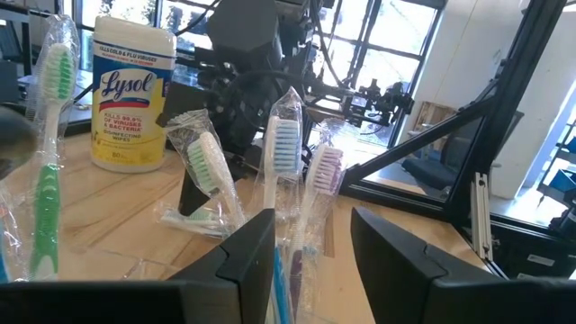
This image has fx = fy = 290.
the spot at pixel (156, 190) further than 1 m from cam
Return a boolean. False
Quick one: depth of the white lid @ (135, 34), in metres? Roughly 0.38 m from the viewpoint.
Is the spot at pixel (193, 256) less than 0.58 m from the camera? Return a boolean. True
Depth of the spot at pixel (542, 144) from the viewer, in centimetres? 365 cm or so.
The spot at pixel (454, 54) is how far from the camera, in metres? Its depth is about 4.07 m.
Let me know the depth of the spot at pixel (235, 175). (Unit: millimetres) Somewhere near 324 mm.
